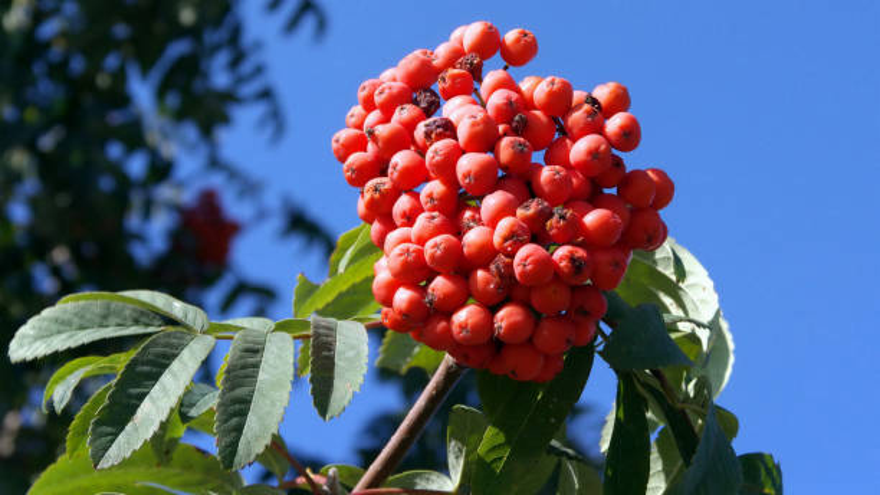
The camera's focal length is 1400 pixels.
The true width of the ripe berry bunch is 84mm.
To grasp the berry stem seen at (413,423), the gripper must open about 6mm.
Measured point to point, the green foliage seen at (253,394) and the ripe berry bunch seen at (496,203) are 73mm apart.
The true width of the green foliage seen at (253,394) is 15mm.
